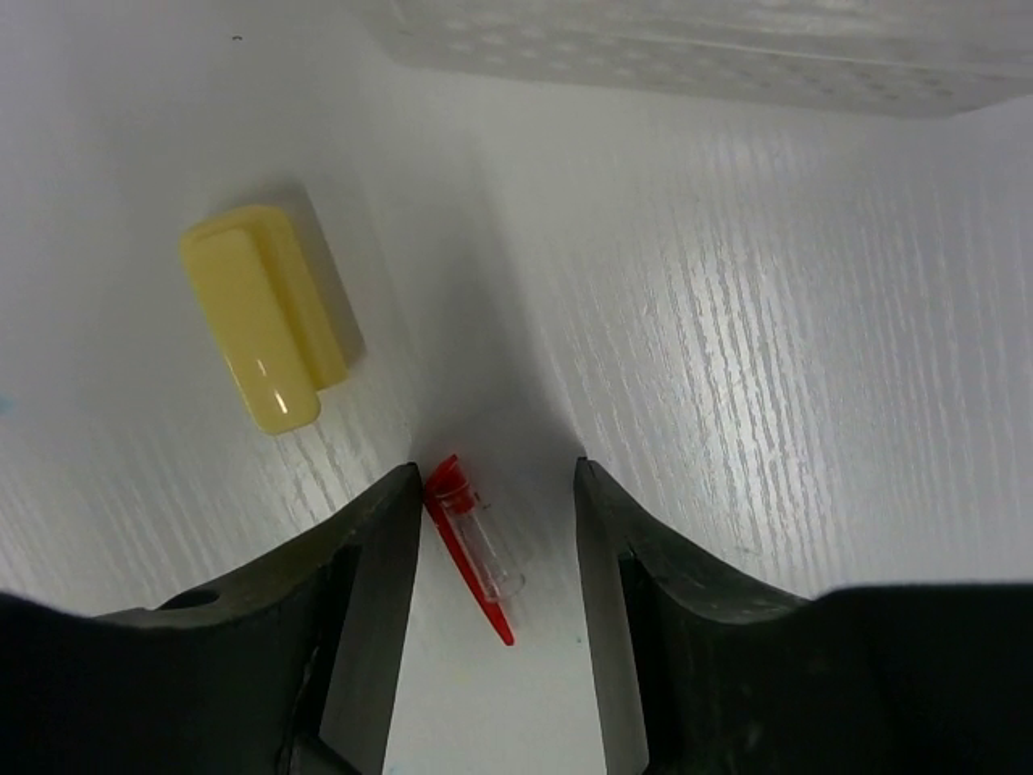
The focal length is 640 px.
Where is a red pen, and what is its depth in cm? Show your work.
Pixel: (454, 504)
Edges: (455, 564), (498, 541)
Span in pixels = sqrt((498 - 455)**2 + (564 - 541)**2) = 49 px
True span ~ 1.2 cm
Distance from the camera = focal length * true span / span in pixels = 640 * 1.2 / 49 = 15.7 cm
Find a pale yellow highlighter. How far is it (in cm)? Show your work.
Pixel: (246, 265)
Edges: (225, 214), (309, 422)
Span in pixels = sqrt((309 - 225)**2 + (422 - 214)**2) = 224 px
True span ~ 4.4 cm
Distance from the camera = focal length * true span / span in pixels = 640 * 4.4 / 224 = 12.6 cm
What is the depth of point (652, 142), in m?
0.133
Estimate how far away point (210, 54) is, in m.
0.126
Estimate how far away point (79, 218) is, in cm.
13.3
